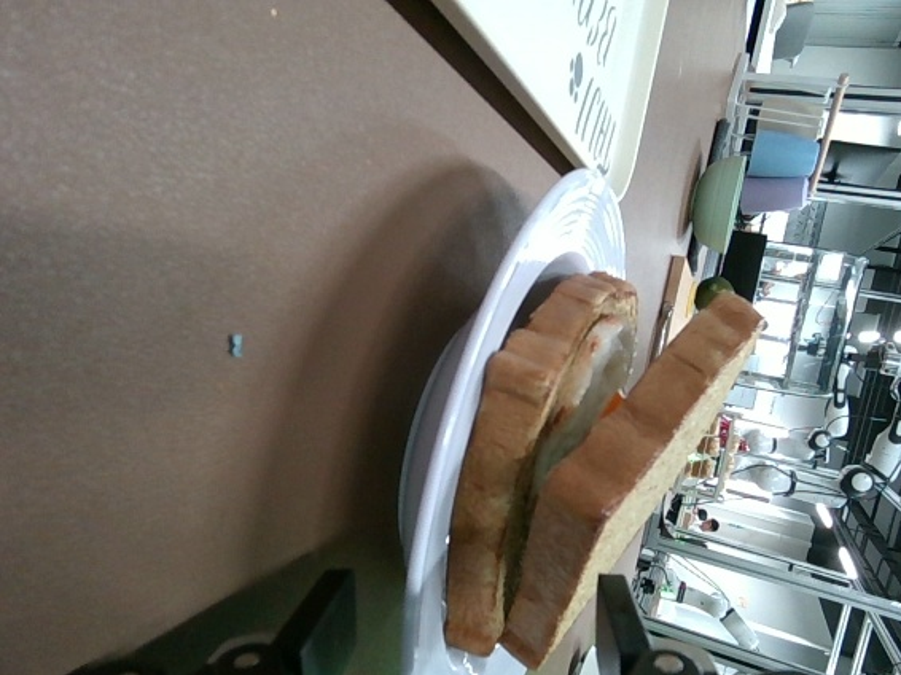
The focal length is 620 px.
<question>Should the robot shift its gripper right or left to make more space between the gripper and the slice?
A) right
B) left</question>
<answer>B</answer>
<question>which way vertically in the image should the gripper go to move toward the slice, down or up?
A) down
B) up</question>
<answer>B</answer>
